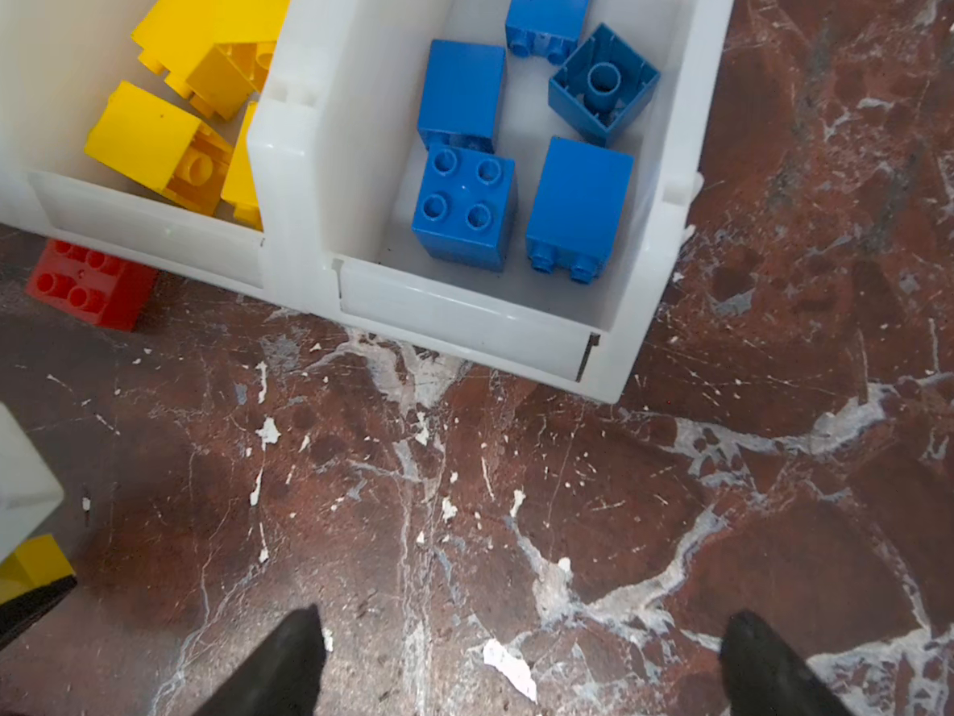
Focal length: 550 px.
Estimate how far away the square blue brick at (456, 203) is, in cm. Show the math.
Physical size ≈ 3.5 cm
Edge pixels: (419, 195), (515, 217)
Apparent size = √((515 − 419)² + (217 − 195)²) = 98 px
Distance = focal length × physical size ÷ apparent size = 550 × 3.5 ÷ 98 = 19.6 cm
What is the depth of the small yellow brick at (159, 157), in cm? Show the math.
Physical size ≈ 3.1 cm
Edge pixels: (145, 185), (184, 111)
Apparent size = √((184 − 145)² + (185 − 111)²) = 84 px
Distance = focal length × physical size ÷ apparent size = 550 × 3.1 ÷ 84 = 20.3 cm
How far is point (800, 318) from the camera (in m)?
0.224
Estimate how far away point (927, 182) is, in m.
0.228
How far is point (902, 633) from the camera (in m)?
0.206
